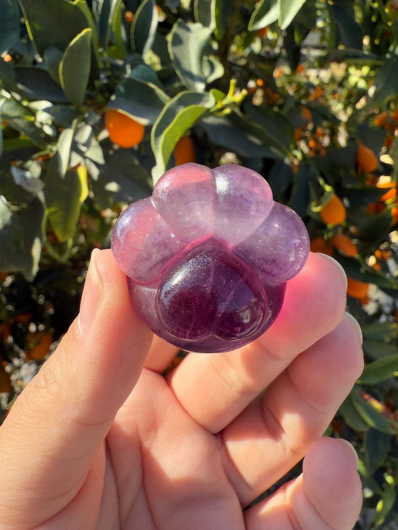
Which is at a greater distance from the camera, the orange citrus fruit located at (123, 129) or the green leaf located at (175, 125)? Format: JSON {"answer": "orange citrus fruit"}
